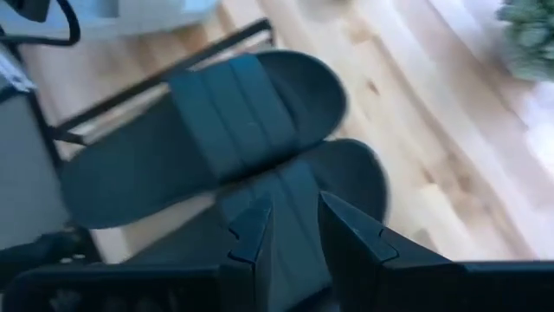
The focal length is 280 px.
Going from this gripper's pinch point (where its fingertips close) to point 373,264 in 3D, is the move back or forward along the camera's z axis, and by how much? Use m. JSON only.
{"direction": "back", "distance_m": 0.046}

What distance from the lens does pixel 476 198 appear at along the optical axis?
369 millimetres

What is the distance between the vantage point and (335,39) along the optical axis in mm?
415

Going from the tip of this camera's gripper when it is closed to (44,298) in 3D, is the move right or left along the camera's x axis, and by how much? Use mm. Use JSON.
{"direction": "left", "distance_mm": 39}

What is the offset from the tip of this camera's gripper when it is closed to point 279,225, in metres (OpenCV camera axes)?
(-0.007, 0.029, 0.079)

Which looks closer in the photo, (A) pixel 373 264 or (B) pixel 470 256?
(A) pixel 373 264

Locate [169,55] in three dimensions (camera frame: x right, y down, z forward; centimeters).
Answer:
(-16.1, -15.1, 42.9)

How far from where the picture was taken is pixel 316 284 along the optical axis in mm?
183

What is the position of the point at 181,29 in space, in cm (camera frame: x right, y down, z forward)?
(-14.4, -19.3, 43.5)

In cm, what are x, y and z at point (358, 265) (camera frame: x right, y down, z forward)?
(2.1, 2.8, 7.1)

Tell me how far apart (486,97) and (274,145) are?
1.186ft

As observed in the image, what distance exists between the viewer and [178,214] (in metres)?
0.389

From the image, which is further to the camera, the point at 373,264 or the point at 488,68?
the point at 488,68

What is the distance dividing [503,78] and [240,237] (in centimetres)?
47.9

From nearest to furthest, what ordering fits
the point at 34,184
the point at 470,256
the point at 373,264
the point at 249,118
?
the point at 373,264
the point at 249,118
the point at 470,256
the point at 34,184

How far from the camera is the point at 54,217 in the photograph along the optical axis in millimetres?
401

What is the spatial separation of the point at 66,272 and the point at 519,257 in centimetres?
48.0

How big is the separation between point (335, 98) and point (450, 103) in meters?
0.260

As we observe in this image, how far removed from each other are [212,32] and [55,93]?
261mm

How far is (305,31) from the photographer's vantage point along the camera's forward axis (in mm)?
420

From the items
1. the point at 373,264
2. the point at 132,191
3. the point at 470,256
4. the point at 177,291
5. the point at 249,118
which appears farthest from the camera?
the point at 470,256

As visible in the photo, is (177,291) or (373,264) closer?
(177,291)

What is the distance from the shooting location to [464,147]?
38.0 cm

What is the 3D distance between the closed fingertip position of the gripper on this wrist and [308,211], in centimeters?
8.5

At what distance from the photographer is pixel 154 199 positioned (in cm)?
22.2

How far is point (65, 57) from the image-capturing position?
0.440m

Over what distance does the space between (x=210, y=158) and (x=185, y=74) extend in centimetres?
6.6
